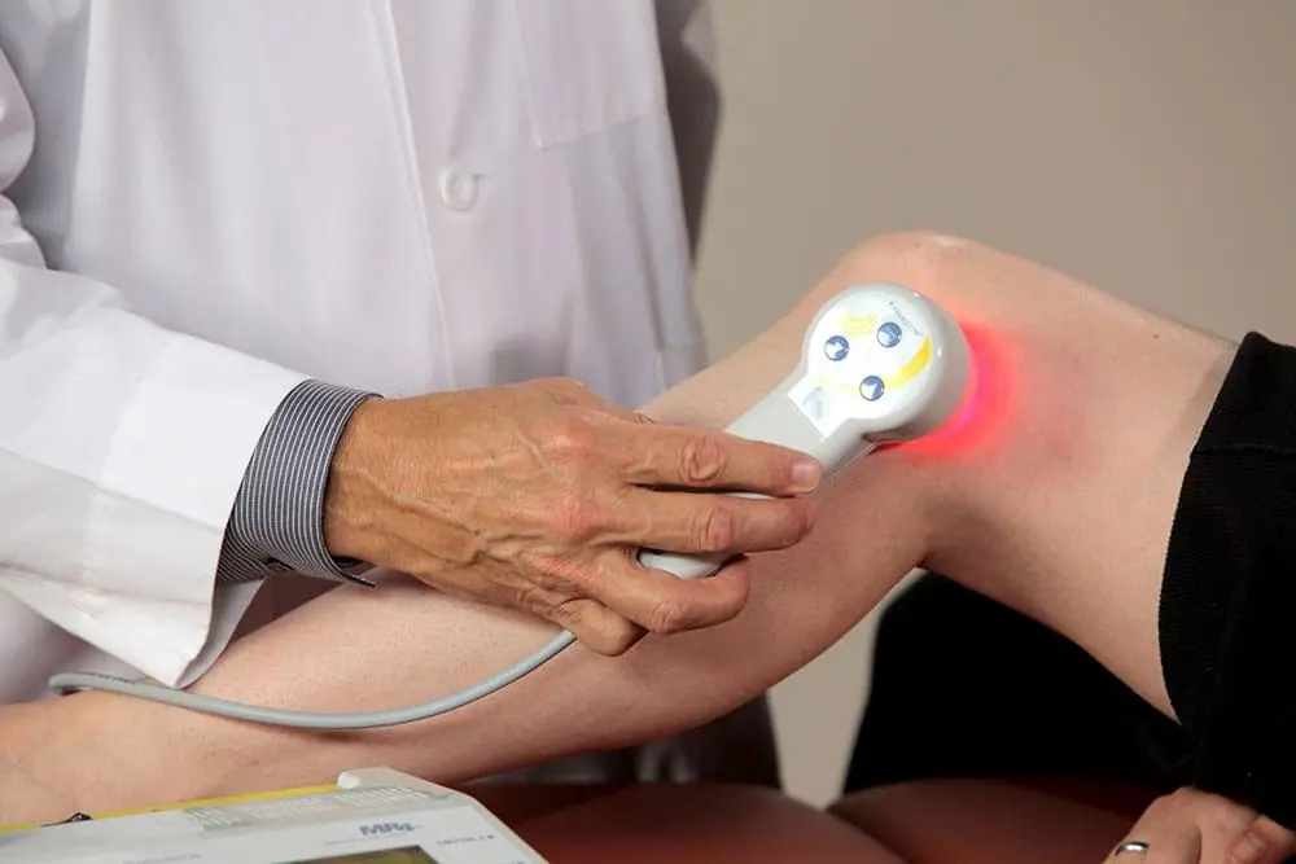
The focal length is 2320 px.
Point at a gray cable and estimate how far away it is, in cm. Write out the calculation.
Pixel: (310, 716)
Edges: (49, 685), (574, 639)
Apparent size = sqrt((574 - 49)^2 + (685 - 639)^2) = 527 px
Actual size ≈ 19.1 cm
Depth = focal length * actual size / apparent size = 2320 * 19.1 / 527 = 84.1 cm
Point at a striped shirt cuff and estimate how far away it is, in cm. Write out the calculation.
Pixel: (289, 492)
Edges: (263, 578), (320, 384)
Apparent size = sqrt((320 - 263)^2 + (578 - 384)^2) = 202 px
Actual size ≈ 7.5 cm
Depth = focal length * actual size / apparent size = 2320 * 7.5 / 202 = 86.1 cm
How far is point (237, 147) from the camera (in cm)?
100.4
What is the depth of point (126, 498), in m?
0.865
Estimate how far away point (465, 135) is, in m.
1.055
